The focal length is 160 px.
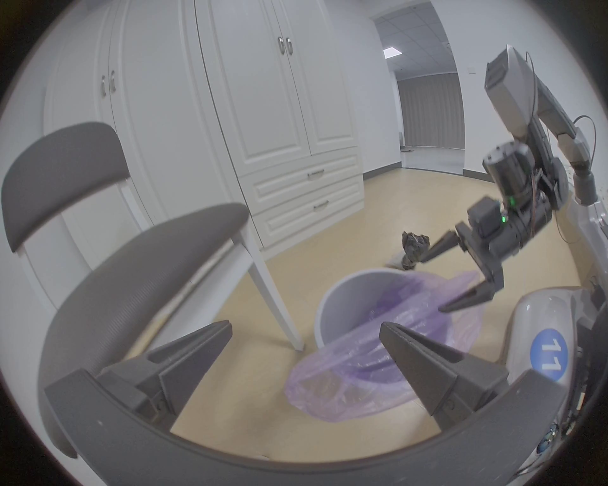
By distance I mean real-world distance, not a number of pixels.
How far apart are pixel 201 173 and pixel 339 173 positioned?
0.73 m

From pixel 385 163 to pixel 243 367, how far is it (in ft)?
8.36

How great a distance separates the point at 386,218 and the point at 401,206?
23.1 cm

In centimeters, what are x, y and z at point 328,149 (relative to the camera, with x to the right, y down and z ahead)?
(13.6, -52.5, 82.8)

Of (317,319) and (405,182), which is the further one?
(405,182)

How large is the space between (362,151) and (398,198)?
2.801 ft

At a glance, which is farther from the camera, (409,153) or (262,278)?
(409,153)

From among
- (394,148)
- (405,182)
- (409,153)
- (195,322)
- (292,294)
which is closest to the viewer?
(195,322)

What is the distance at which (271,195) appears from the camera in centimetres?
75.2

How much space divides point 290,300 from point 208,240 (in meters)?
0.51

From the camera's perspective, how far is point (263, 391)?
1.122 ft

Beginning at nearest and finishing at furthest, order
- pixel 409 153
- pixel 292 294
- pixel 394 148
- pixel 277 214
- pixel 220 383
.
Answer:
pixel 220 383
pixel 292 294
pixel 277 214
pixel 394 148
pixel 409 153

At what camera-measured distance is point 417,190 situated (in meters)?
1.28

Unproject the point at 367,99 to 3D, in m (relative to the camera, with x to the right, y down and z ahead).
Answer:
(0.747, -1.693, 1.461)

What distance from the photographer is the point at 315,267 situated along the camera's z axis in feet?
2.45

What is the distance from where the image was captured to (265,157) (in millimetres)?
674

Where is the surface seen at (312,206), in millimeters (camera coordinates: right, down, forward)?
(46, -207, 907)

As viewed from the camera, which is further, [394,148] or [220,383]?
[394,148]

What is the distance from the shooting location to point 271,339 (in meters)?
0.48

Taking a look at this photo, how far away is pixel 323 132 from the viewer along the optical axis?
0.78m

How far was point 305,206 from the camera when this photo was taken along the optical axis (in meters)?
0.88

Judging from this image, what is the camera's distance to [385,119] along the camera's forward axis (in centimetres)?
172.3

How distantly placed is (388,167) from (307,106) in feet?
6.14
